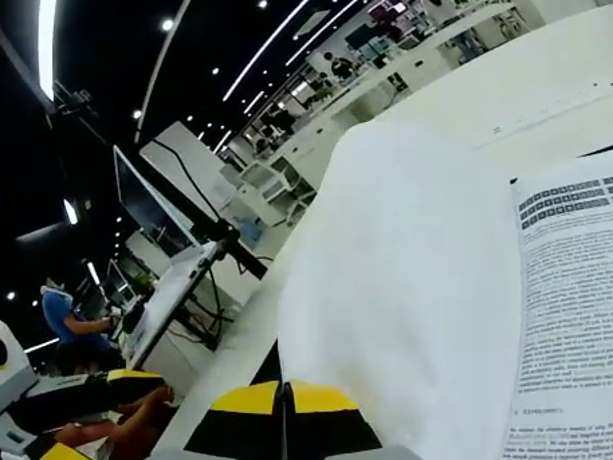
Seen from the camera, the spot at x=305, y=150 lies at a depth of 2726 millimetres.
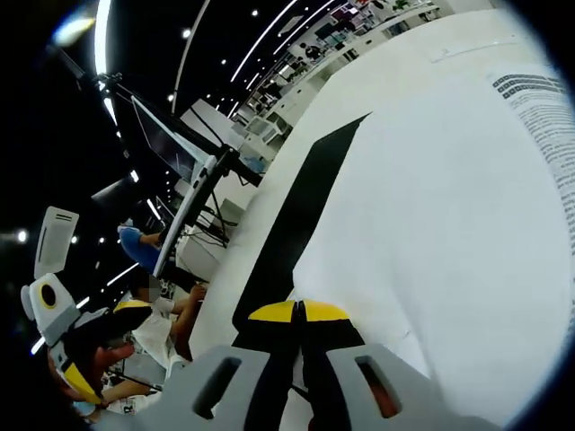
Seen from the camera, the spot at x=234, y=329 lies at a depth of 196 millimetres.
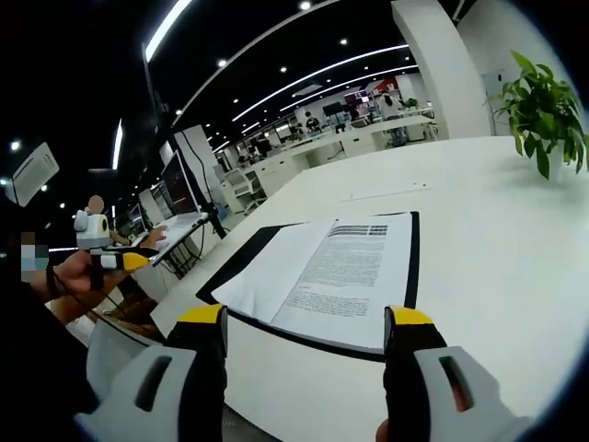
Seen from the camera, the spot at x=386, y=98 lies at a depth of 3384 millimetres.
